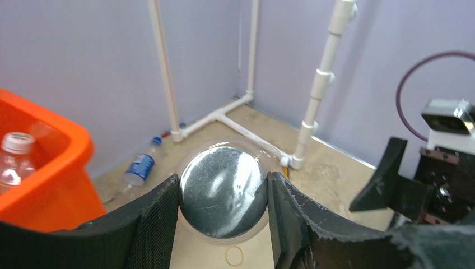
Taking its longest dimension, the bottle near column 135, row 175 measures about 22cm.
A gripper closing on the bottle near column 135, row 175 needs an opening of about 6cm.
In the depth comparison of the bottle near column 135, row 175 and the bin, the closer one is the bin.
